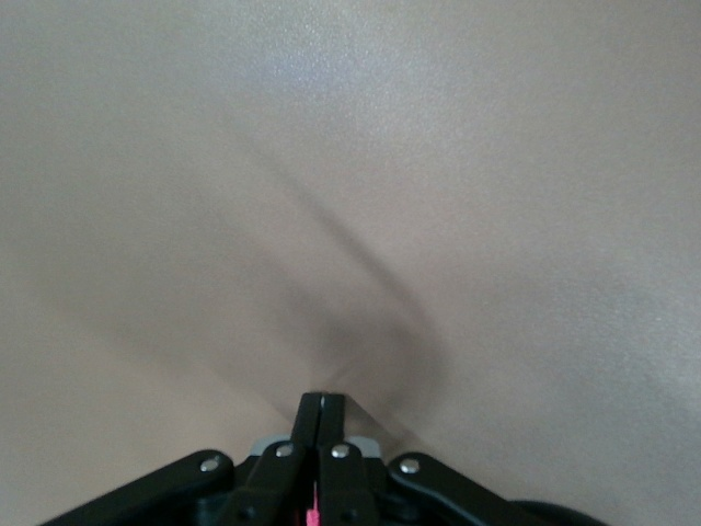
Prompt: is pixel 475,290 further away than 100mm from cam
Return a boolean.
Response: true

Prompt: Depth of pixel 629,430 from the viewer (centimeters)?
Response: 14.0

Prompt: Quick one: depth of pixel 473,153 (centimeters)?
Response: 13.6

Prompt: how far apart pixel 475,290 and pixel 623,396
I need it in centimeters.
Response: 6.0

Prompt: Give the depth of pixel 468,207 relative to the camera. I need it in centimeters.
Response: 13.9

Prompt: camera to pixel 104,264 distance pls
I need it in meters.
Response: 0.166

